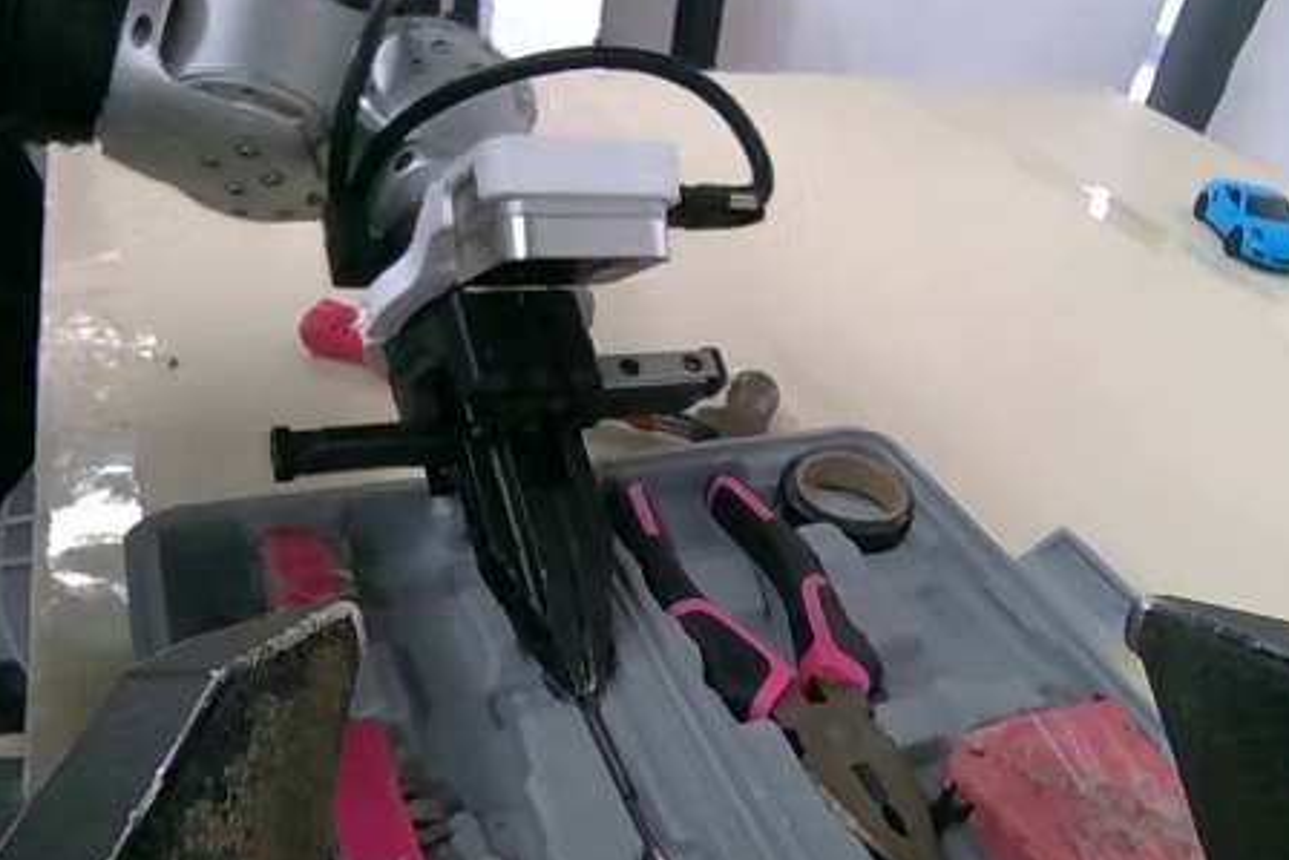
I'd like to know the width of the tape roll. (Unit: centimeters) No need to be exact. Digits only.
4
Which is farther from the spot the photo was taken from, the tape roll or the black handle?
tape roll
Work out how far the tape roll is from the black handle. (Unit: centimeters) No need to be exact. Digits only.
15
